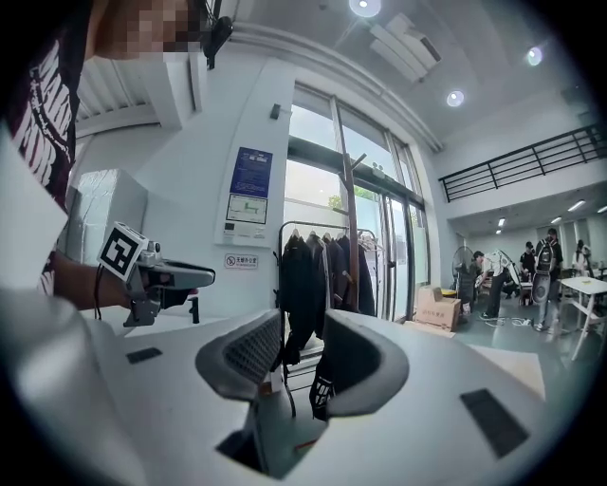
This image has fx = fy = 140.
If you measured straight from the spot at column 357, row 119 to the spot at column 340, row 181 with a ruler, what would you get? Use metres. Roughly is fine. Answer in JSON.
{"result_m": 2.1}

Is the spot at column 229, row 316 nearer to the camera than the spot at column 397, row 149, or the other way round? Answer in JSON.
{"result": "spot at column 229, row 316"}

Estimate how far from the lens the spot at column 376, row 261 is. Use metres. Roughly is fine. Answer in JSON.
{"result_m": 1.4}

